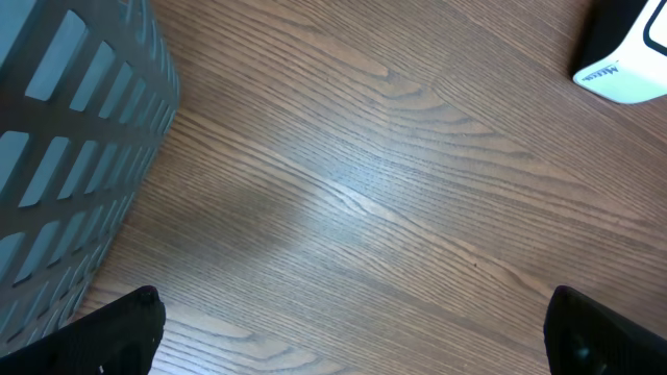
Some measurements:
**Question:** What's the range from the camera to the surface at x=272, y=327?
**Answer:** 321 mm

**Question:** Which is closer: the surface at x=112, y=90, the surface at x=499, y=227?
**Answer:** The surface at x=112, y=90

**Question:** How much farther from the camera is the surface at x=602, y=281 than the surface at x=117, y=315?
**Answer:** 316 mm

**Question:** depth of the surface at x=17, y=301
**Answer:** 145 mm

**Question:** Check: the surface at x=279, y=110 nearer than 500 mm to camera? (yes/no)
**Answer:** Yes

**Question:** What's the 3D distance the surface at x=112, y=90 to the surface at x=117, y=315?
**Answer:** 114 mm

**Question:** Can you estimate how far the surface at x=17, y=301 is from the surface at x=499, y=227?
**Answer:** 382 mm

**Question:** What's the as-the-crow-flies distance from the surface at x=279, y=110 to the surface at x=272, y=327?
**Answer:** 204 mm

